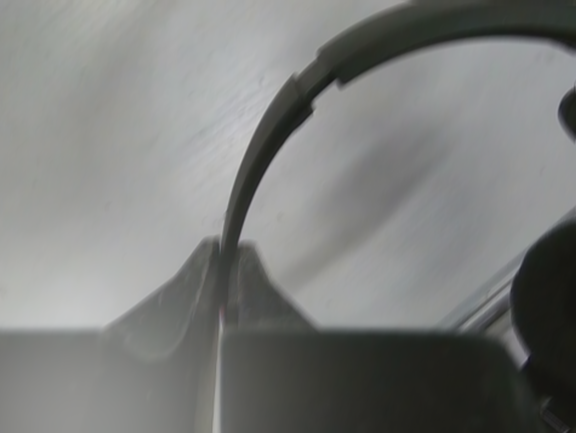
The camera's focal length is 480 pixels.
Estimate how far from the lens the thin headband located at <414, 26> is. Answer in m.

0.101 meters

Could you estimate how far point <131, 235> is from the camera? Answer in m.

0.234 meters

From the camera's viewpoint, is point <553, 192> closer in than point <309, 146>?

no

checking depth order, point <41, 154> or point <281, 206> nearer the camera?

point <41, 154>

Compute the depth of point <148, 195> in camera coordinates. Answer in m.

0.230 meters

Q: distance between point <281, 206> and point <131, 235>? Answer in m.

0.080 meters

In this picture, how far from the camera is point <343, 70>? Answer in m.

0.103 meters

